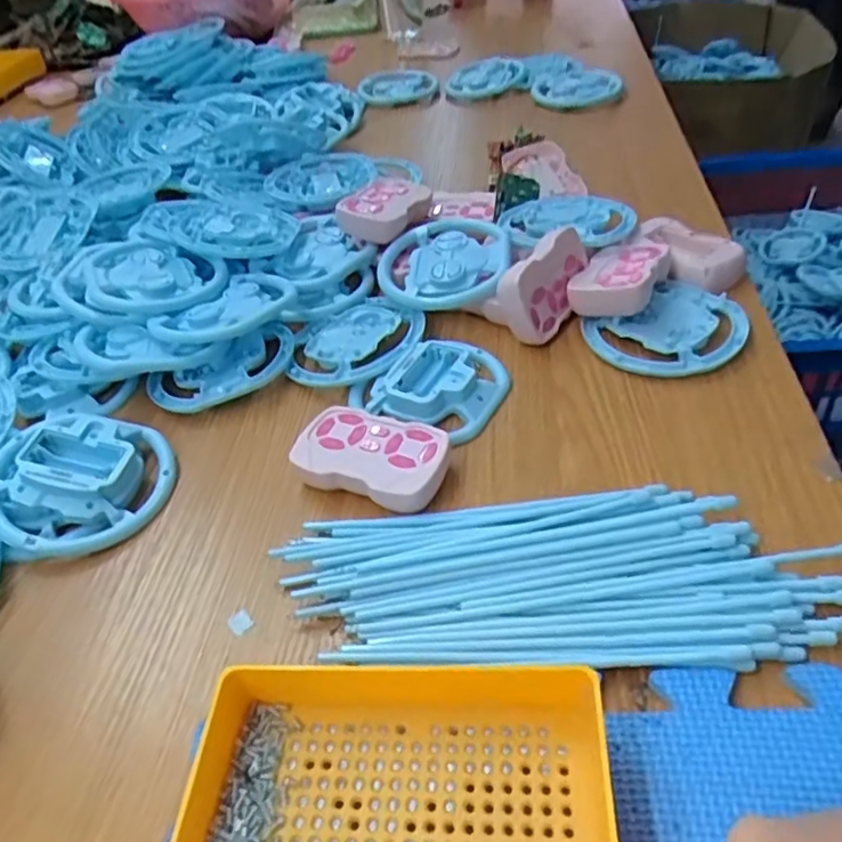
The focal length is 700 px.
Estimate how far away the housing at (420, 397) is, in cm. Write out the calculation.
Endpoints: (352, 386), (480, 434)
Actual span: about 8.9 cm
Apparent span = sqrt((480 - 352)^2 + (434 - 386)^2) = 137 px
Depth = focal length * actual span / apparent span = 700 * 8.9 / 137 = 45.5 cm
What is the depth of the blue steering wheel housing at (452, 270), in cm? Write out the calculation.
Endpoints: (377, 264), (510, 264)
Actual span: about 10.0 cm
Apparent span = 510 - 377 = 133 px
Depth = focal length * actual span / apparent span = 700 * 10.0 / 133 = 52.6 cm
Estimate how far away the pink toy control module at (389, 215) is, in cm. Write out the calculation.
Endpoints: (345, 233), (427, 187)
Actual span: about 7.7 cm
Apparent span = sqrt((427 - 345)^2 + (233 - 187)^2) = 94 px
Depth = focal length * actual span / apparent span = 700 * 7.7 / 94 = 57.3 cm
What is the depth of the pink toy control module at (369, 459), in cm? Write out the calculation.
Endpoints: (298, 435), (444, 479)
Actual span: about 8.8 cm
Apparent span = sqrt((444 - 298)^2 + (479 - 435)^2) = 152 px
Depth = focal length * actual span / apparent span = 700 * 8.8 / 152 = 40.5 cm
